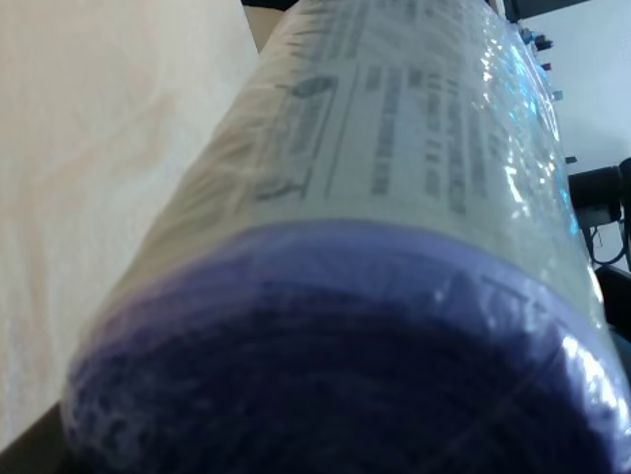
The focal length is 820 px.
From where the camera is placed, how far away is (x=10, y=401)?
37.3 cm

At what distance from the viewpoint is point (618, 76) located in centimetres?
342.6

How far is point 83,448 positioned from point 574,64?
12.054ft

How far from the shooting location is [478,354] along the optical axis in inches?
2.95

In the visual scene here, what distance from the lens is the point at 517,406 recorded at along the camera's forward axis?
0.253 ft

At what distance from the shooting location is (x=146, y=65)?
1.791 ft

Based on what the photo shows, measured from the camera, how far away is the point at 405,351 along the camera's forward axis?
7.5 centimetres

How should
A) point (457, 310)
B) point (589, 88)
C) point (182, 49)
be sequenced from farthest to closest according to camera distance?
1. point (589, 88)
2. point (182, 49)
3. point (457, 310)

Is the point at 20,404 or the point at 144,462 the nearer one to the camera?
the point at 144,462

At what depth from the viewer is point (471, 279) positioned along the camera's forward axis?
7.6 centimetres

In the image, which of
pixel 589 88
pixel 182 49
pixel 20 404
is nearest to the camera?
pixel 20 404

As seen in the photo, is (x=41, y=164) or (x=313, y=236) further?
(x=41, y=164)

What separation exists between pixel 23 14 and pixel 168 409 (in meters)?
0.40

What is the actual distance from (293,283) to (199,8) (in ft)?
1.99

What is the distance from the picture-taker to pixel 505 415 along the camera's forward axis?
78 millimetres

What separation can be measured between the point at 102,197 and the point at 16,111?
75mm

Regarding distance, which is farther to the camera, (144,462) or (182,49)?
(182,49)

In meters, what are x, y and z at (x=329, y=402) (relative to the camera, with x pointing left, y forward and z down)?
(-0.001, 0.077, 0.015)

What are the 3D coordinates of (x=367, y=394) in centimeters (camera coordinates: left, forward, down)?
(-0.5, 7.7, 1.5)

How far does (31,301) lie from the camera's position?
1.306 feet

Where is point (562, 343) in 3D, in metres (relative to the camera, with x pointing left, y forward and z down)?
(-0.023, 0.076, 0.010)

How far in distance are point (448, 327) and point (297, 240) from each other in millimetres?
16
